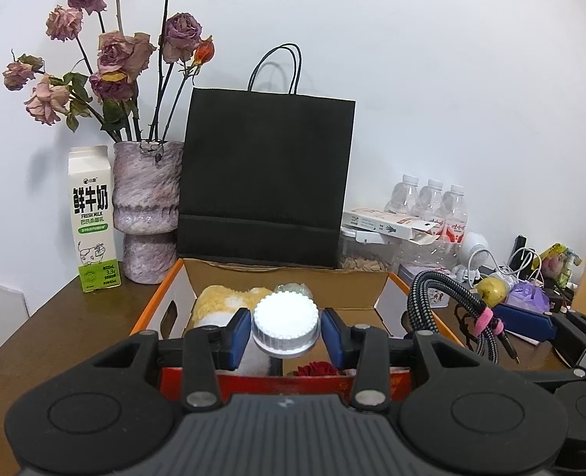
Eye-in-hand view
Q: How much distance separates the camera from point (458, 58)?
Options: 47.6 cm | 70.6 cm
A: 47.6 cm
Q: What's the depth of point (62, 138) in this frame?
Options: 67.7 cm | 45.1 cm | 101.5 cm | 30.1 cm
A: 45.1 cm
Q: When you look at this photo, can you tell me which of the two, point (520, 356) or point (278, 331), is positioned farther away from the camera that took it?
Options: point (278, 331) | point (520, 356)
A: point (520, 356)
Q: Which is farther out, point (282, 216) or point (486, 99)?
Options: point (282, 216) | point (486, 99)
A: point (486, 99)
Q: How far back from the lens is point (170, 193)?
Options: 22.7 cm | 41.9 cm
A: 41.9 cm
